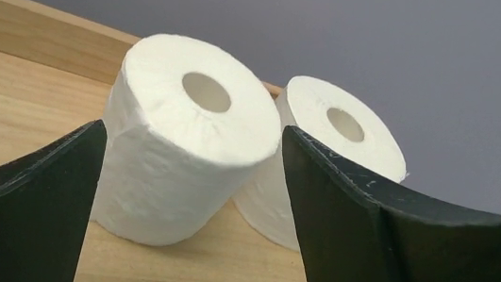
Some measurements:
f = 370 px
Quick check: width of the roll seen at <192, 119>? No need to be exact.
Around 96 millimetres

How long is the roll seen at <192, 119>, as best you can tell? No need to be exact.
Around 145 millimetres

